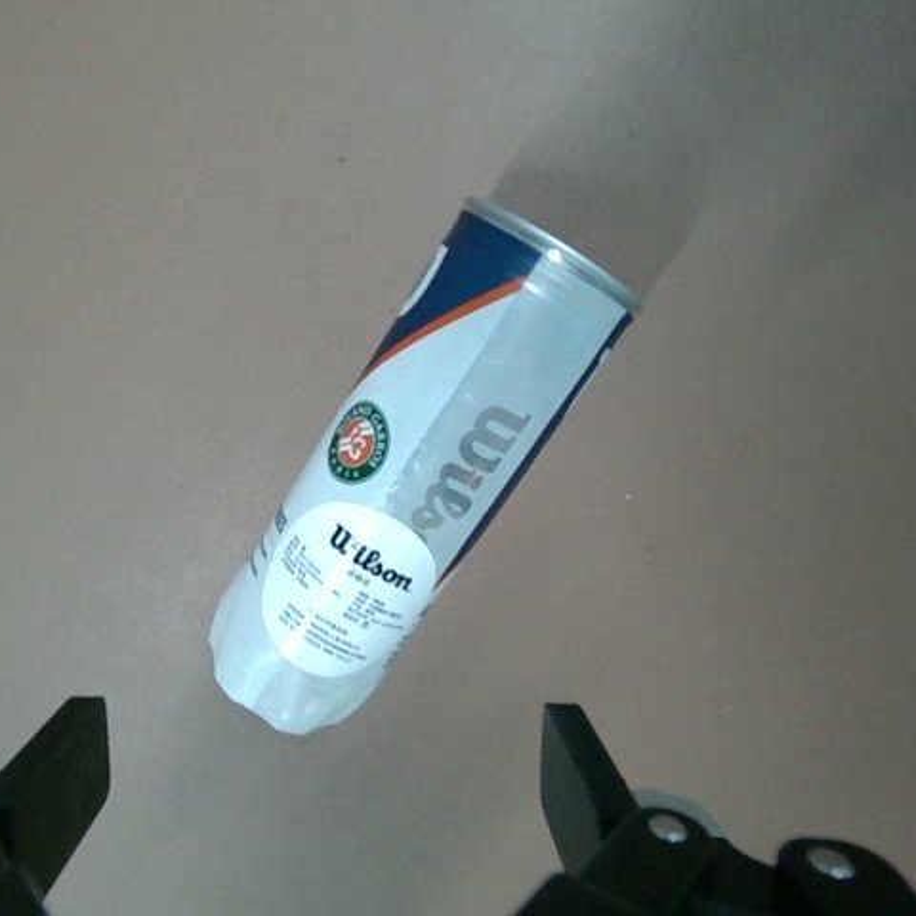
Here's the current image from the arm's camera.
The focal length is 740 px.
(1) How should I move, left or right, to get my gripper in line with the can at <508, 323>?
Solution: right
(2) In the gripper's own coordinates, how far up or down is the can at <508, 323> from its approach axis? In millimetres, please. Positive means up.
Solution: 102
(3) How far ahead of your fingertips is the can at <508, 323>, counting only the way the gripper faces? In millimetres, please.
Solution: 86
